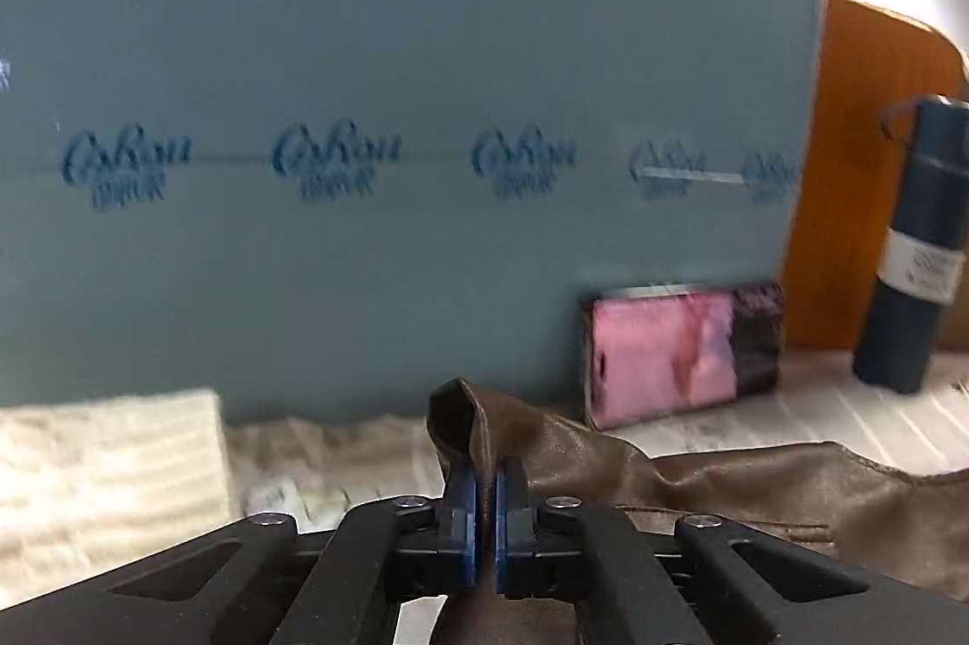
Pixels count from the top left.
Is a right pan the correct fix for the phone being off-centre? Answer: Yes
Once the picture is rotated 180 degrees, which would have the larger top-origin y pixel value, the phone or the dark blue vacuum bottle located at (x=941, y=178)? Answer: The dark blue vacuum bottle
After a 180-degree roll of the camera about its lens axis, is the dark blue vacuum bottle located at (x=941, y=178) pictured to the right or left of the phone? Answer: Left
